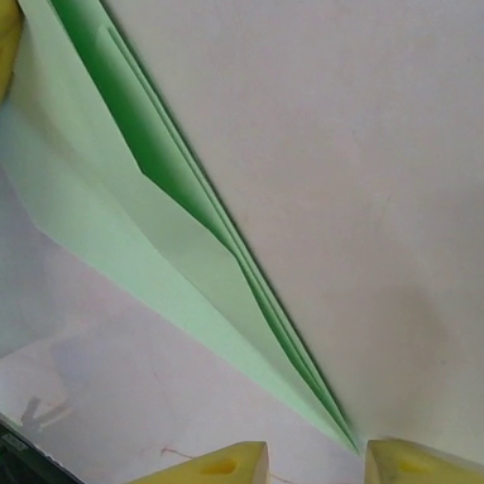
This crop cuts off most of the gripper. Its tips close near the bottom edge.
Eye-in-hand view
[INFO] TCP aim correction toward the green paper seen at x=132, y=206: 5cm left, 4cm up.
